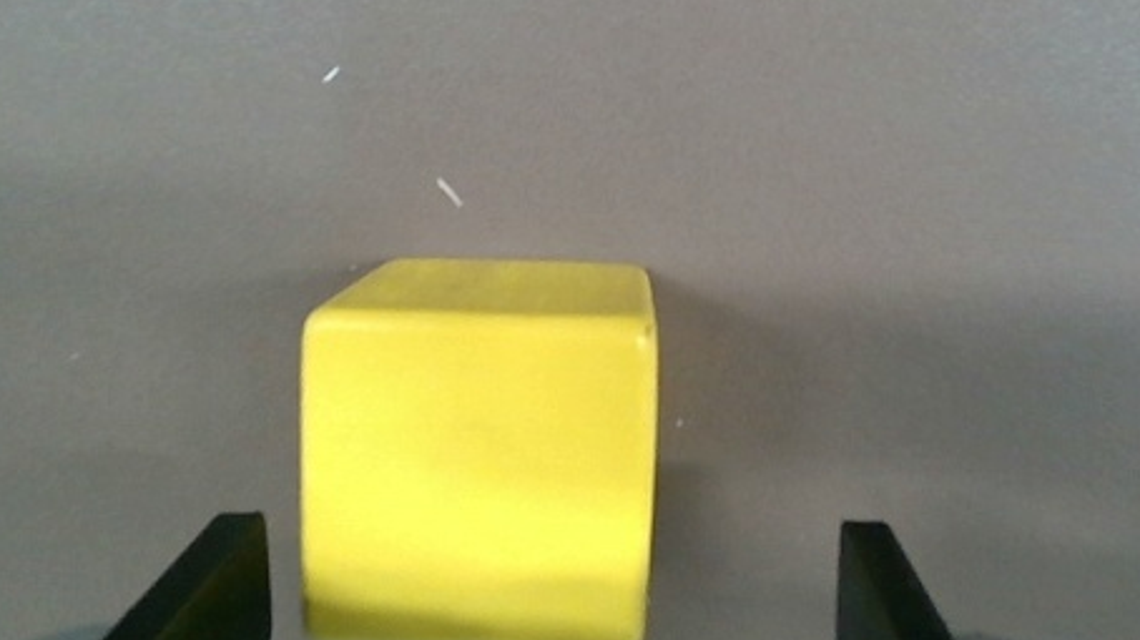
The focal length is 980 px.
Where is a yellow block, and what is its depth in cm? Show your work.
Location: (478, 390)
Opposite edges: (303, 451), (654, 458)
Size in pixels = sqrt((654 - 303)^2 + (458 - 451)^2) = 351 px
Real size ≈ 4.9 cm
Depth = focal length * real size / size in pixels = 980 * 4.9 / 351 = 13.7 cm
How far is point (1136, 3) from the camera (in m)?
0.18
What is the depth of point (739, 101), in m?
0.18
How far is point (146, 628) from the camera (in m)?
0.12
